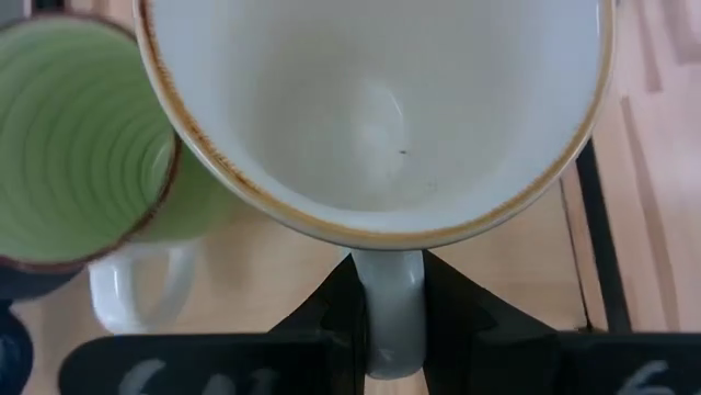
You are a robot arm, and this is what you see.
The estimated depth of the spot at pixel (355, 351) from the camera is 6 centimeters.
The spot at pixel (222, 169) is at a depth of 7 centimeters.
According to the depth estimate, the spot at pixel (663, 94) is 37 centimeters from the camera.
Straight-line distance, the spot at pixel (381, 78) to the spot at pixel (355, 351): 9 centimeters.
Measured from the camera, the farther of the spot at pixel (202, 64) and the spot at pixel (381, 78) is the spot at pixel (381, 78).
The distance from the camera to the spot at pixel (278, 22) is 10 centimeters.
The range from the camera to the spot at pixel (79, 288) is 22 centimeters.
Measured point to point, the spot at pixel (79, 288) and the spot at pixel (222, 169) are 22 centimeters apart.
